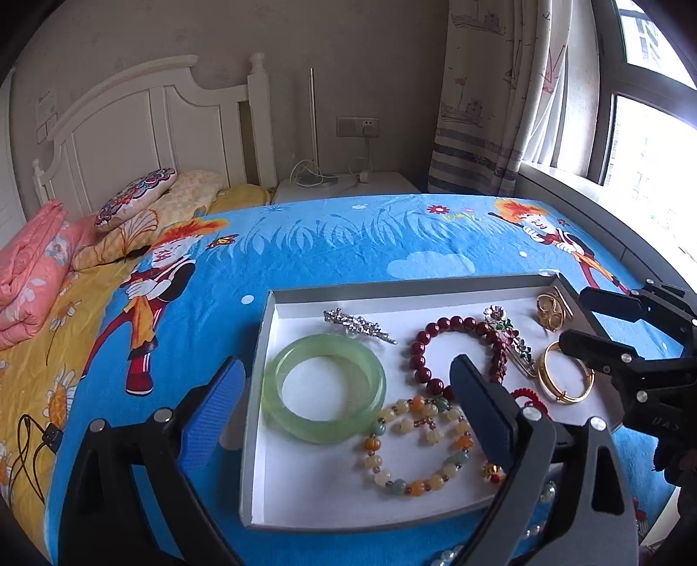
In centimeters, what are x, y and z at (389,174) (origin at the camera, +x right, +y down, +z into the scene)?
(17.6, -47.6, 106.1)

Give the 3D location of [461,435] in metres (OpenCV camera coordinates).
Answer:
(0.071, 0.092, 0.138)

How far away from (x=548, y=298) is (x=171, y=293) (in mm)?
397

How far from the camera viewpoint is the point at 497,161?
62.7 cm

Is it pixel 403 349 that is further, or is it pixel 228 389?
pixel 403 349

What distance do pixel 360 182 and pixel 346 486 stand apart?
97.3cm

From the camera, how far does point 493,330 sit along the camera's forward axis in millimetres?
196

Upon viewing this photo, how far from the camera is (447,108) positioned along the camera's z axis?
28.21 inches

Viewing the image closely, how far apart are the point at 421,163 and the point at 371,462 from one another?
120.2 cm

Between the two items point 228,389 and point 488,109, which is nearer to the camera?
point 228,389

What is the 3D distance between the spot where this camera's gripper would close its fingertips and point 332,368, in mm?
61

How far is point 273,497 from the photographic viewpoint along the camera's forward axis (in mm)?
114

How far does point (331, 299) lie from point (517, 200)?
49.8cm

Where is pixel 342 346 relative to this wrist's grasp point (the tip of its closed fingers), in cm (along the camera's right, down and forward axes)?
(-0.4, 0.7, 5.2)

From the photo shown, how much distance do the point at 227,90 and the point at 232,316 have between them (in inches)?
39.31

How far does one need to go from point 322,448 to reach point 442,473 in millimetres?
73

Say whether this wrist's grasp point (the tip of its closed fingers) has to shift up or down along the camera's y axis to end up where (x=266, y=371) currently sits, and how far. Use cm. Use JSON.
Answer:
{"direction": "down", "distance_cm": 2.0}

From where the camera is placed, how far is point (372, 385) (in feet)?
0.510

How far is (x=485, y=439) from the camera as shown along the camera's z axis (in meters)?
0.071

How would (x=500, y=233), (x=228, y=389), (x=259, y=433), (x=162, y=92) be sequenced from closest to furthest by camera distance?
(x=228, y=389) < (x=259, y=433) < (x=500, y=233) < (x=162, y=92)

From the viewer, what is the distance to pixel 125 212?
0.618 meters

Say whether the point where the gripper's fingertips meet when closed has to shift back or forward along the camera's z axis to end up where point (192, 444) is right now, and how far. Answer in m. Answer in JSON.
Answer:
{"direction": "back", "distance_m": 0.070}

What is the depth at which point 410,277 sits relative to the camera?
27.1 centimetres

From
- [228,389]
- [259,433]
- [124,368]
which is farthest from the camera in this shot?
[124,368]

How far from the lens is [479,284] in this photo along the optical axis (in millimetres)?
223

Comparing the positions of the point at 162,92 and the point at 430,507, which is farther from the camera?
the point at 162,92

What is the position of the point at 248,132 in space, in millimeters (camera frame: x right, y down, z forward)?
(-395, -613, 890)
